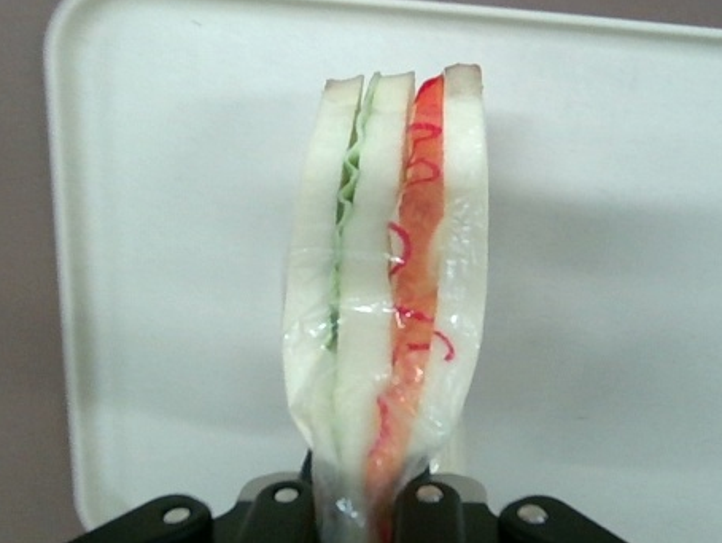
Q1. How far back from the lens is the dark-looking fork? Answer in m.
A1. This image doesn't seem to have a dark-looking fork in it.

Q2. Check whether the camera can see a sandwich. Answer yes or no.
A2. yes

